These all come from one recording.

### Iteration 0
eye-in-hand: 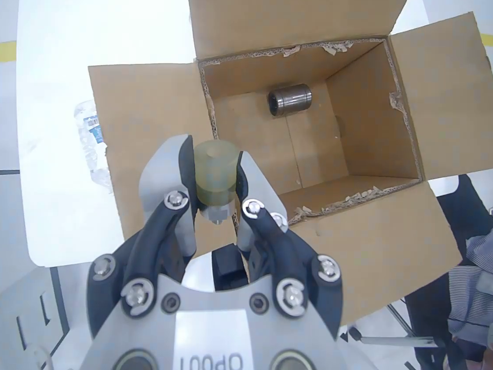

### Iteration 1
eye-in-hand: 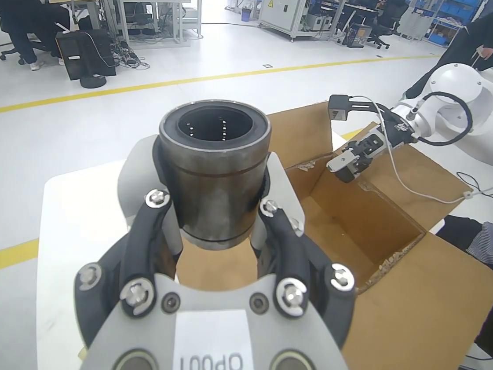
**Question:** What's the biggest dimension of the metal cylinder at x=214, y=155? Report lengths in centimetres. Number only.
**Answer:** 8.1

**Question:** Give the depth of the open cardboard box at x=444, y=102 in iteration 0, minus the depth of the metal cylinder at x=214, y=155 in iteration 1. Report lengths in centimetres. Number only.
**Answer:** 20.0

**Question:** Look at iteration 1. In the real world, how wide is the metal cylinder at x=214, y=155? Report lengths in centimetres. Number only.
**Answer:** 5.1

